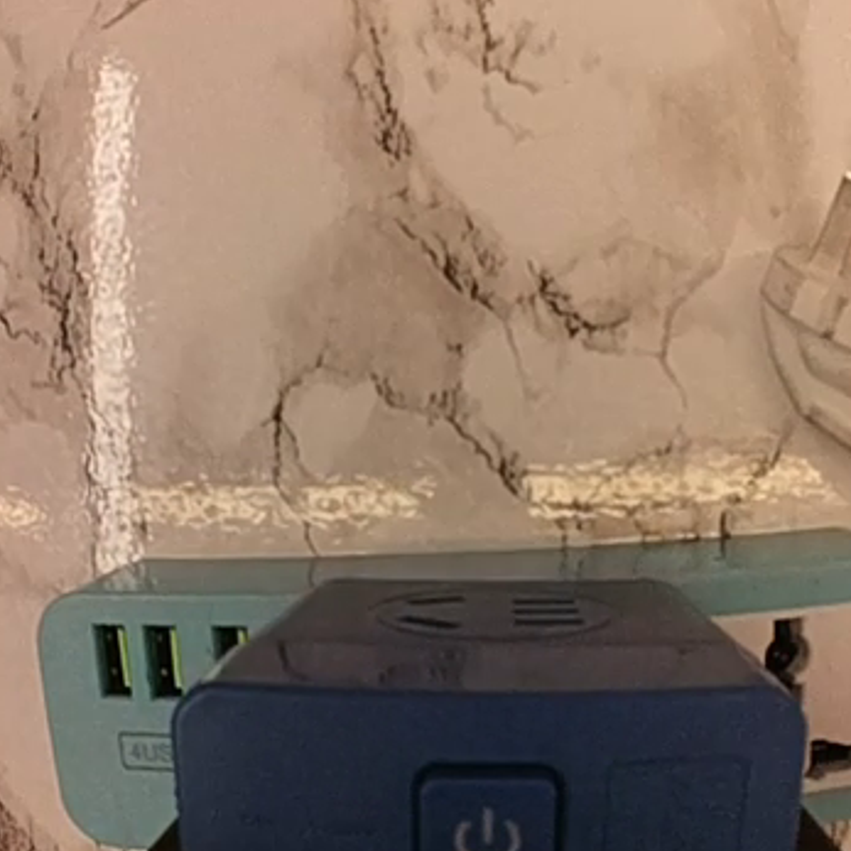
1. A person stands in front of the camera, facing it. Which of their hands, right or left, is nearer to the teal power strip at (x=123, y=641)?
right
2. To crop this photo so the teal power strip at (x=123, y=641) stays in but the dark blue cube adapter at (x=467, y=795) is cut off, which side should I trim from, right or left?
right
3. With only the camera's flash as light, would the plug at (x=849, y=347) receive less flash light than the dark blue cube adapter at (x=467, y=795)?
yes
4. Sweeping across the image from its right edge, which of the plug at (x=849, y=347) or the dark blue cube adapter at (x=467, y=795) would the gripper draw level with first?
the plug
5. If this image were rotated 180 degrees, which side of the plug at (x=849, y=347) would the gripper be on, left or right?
right
